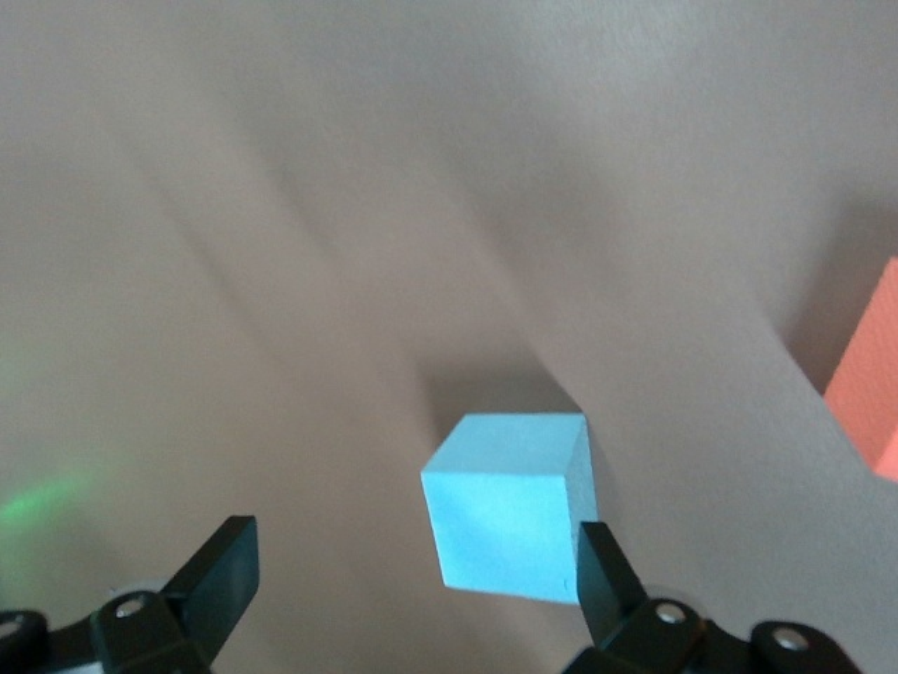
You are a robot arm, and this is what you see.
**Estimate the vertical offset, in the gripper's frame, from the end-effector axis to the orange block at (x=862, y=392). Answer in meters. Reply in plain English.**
The up/down offset of the orange block at (x=862, y=392) from the tool axis, in the gripper frame, is 0.043 m up.

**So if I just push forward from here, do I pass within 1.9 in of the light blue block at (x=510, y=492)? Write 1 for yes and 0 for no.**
1

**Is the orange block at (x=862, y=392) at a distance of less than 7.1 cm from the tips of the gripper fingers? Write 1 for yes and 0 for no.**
0

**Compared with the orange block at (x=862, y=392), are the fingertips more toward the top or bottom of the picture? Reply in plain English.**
The fingertips are nearer the bottom of the picture than the orange block at (x=862, y=392).

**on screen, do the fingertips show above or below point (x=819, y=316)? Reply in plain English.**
In the photo, the fingertips are below point (x=819, y=316).

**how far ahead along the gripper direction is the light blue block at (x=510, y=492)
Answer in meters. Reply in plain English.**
Looking down the gripper's axis, the fingertips are behind the light blue block at (x=510, y=492) by 0.052 m.

